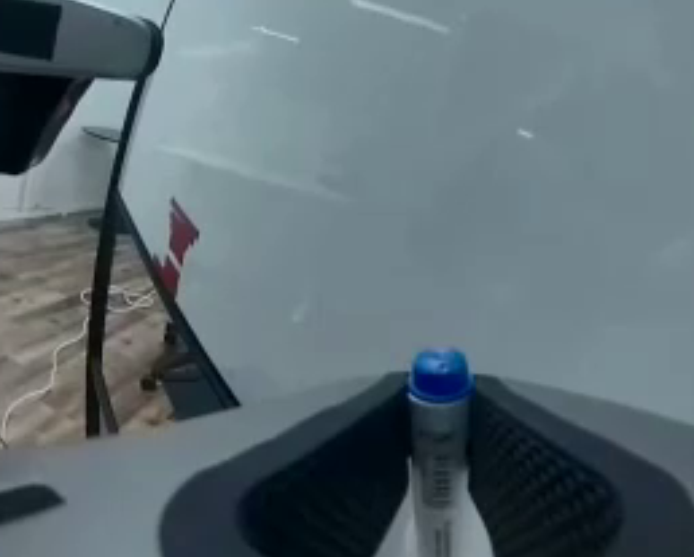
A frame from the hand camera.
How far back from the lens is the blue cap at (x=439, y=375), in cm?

10.8

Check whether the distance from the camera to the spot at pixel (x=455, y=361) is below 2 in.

No

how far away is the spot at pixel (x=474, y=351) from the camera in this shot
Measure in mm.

175

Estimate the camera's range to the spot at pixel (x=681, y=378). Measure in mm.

108

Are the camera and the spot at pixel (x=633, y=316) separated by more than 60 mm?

Yes

